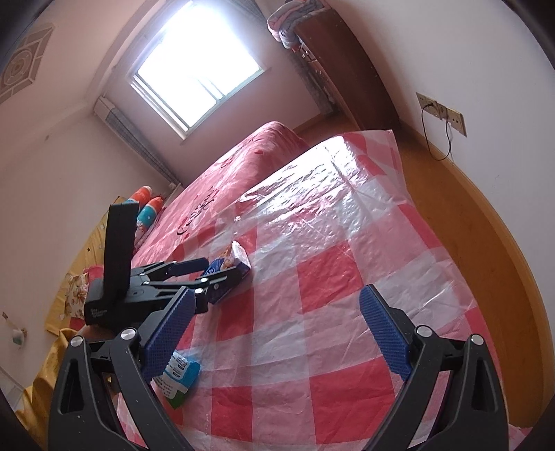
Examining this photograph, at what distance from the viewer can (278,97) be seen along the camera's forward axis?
2092 mm

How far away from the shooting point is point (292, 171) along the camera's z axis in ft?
1.17

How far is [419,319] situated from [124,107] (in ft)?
11.66

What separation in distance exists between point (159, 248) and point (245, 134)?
1.85 meters

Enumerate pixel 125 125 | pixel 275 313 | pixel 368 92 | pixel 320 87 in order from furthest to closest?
1. pixel 125 125
2. pixel 320 87
3. pixel 368 92
4. pixel 275 313

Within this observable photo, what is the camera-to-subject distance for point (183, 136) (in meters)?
2.49

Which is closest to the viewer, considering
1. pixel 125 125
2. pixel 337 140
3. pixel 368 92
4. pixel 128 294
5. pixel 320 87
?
pixel 128 294

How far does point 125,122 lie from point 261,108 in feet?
6.51

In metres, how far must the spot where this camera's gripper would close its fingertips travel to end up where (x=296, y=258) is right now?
0.09

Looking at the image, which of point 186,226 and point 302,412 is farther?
point 186,226

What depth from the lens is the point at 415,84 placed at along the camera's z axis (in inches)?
25.43

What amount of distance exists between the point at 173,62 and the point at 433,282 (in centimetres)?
307.0

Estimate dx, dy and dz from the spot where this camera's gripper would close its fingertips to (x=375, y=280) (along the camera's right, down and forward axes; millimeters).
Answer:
(71, 2, 18)

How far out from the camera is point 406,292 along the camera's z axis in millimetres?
125

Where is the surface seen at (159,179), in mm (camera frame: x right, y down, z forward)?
(-1843, -767, 2842)

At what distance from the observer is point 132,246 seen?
153mm

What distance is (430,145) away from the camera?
867 millimetres

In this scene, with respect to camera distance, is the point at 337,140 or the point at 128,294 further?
the point at 337,140

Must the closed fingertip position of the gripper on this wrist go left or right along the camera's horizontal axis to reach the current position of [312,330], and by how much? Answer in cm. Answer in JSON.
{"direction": "right", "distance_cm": 2.5}

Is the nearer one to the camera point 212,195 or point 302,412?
point 302,412

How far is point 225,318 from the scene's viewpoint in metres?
0.23

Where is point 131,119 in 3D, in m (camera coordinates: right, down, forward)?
(-2.135, -1.595, 2.230)

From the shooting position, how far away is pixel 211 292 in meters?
0.19

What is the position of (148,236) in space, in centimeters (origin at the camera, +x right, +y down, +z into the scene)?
(-126.0, 5.8, 179.2)

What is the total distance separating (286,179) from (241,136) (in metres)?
2.40

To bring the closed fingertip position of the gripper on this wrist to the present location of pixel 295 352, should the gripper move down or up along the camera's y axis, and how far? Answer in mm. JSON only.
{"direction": "down", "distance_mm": 61}

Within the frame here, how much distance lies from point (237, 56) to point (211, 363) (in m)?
2.69
